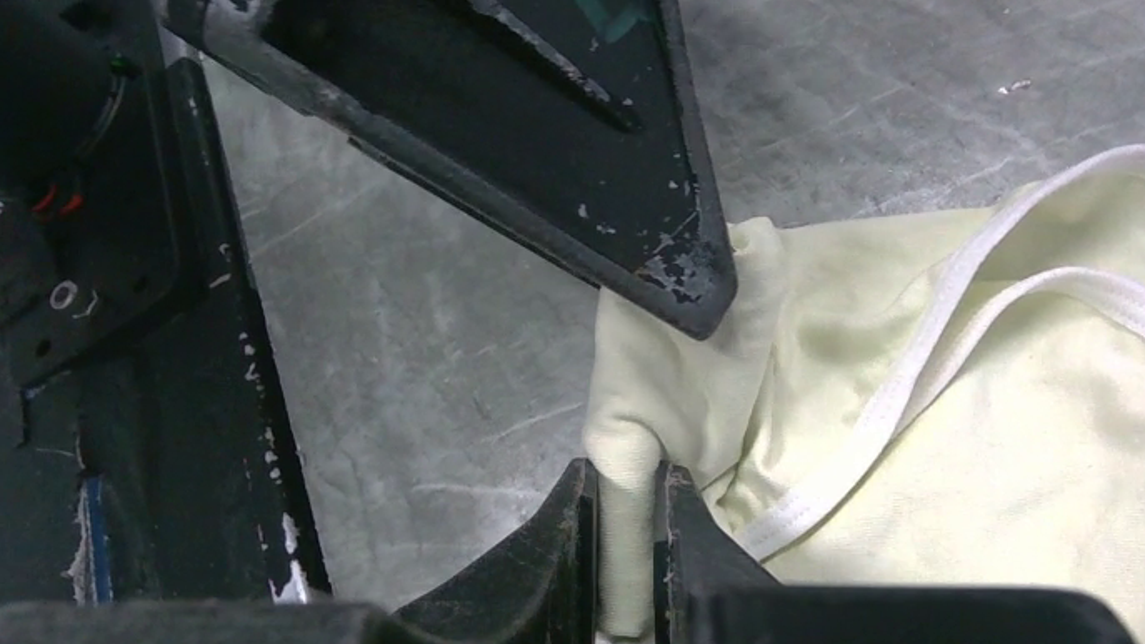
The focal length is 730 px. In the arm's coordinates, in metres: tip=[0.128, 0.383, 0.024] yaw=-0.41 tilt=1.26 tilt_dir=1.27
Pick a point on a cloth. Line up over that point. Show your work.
Cloth: pixel (989, 399)
Going straight down, the gripper lands at: (638, 482)
Gap right in the image ≈ 0.070 m
Gap up in the image ≈ 0.014 m
Image right, in the arm's axes = (cos(yaw), sin(yaw)) = (cos(-0.41), sin(-0.41)) = (0.917, -0.399)
Image up, in the arm's axes = (-sin(yaw), cos(yaw)) = (0.399, 0.917)
Move = gap right × image right + gap up × image up = 0.070 × (0.917, -0.399) + 0.014 × (0.399, 0.917) = (0.070, -0.015) m
Target = tip + move = (0.128, 0.383) + (0.070, -0.015) = (0.198, 0.368) m
Length of the move = √(0.070² + (-0.015)²) = 0.072 m
Already lined up (within 0.02 m)? 0.072 ≥ 0.02, so no
